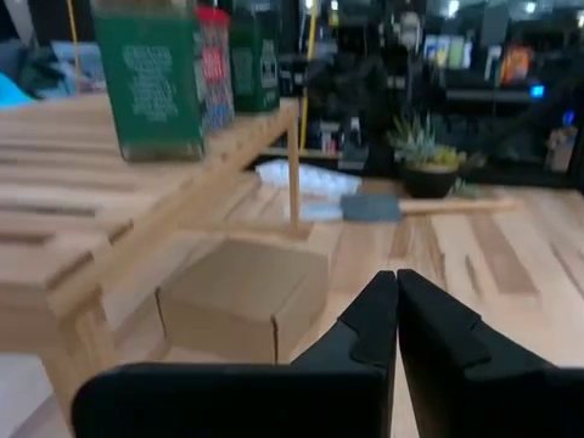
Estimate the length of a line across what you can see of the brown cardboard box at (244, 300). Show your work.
Real size ≈ 14.2 cm
Endpoints: (161, 289), (320, 311)
Size in the image = √((320 - 161)² + (311 - 289)²) = 161 px
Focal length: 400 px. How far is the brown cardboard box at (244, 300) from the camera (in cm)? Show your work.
Distance from the camera = focal length · real size / size in the image = 400 · 14.2 / 161 = 35.3 cm
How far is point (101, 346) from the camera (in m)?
0.14
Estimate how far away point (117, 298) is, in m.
0.41
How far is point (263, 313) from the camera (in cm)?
30.5
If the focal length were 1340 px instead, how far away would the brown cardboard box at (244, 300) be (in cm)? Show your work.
Distance from the camera = focal length · real size / size in the image = 1340 · 14.2 / 161 = 118.2 cm
